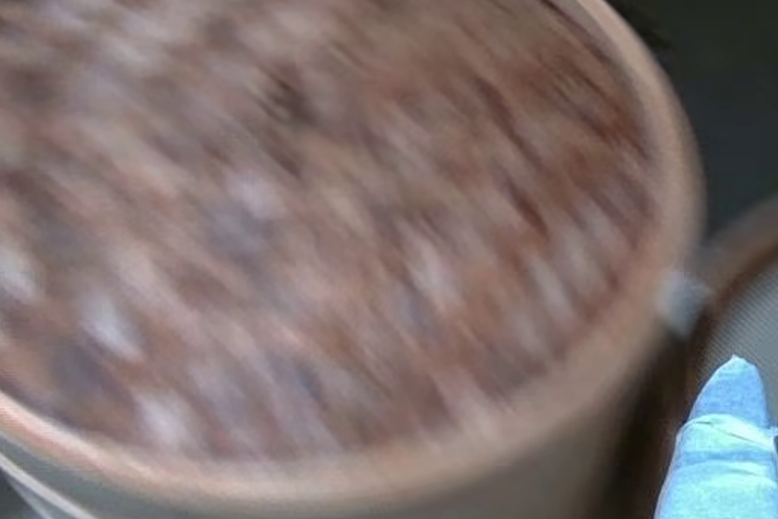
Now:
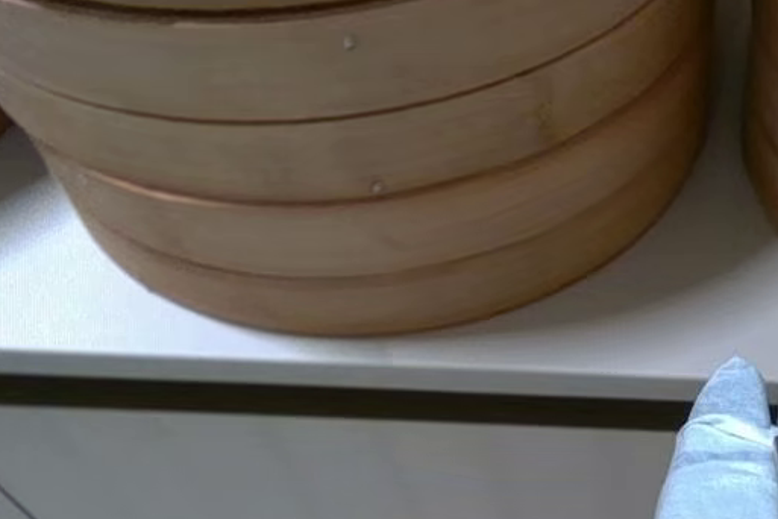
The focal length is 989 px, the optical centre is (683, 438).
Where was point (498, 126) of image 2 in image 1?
out of view
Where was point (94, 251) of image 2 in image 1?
out of view
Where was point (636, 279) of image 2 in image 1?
out of view
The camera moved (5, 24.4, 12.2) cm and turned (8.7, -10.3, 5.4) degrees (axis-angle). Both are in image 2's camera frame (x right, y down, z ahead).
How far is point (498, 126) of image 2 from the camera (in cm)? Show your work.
In image 1: out of view, so can't triangulate
Depth by eye ~ 31.5 cm
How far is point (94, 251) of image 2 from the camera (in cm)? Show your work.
In image 1: out of view, so can't triangulate
Depth by eye ~ 39.4 cm
